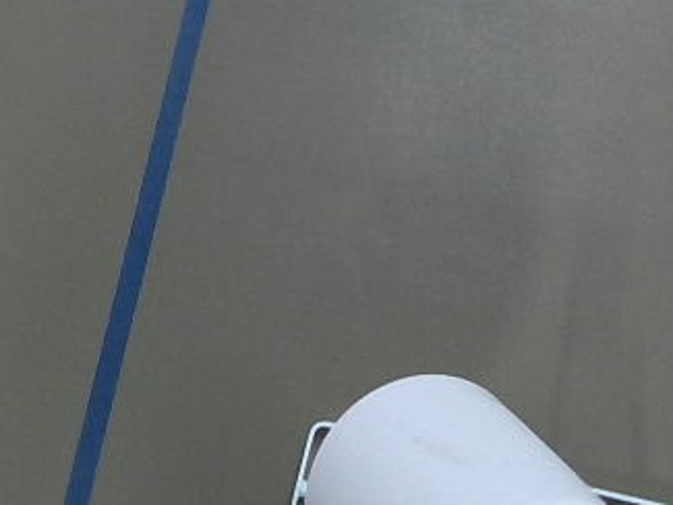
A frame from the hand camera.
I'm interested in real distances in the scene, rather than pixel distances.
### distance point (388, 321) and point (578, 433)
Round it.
9cm

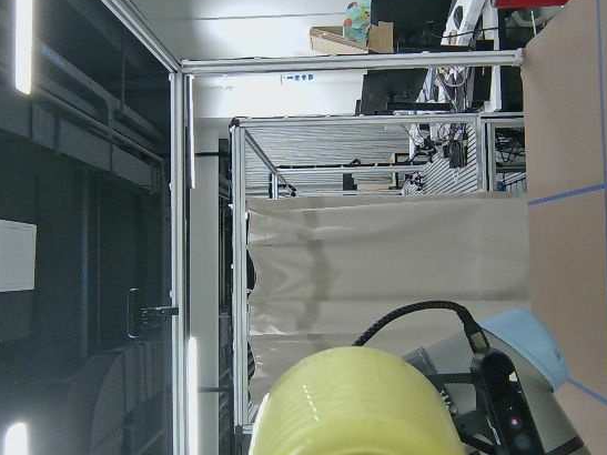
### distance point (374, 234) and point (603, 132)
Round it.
105cm

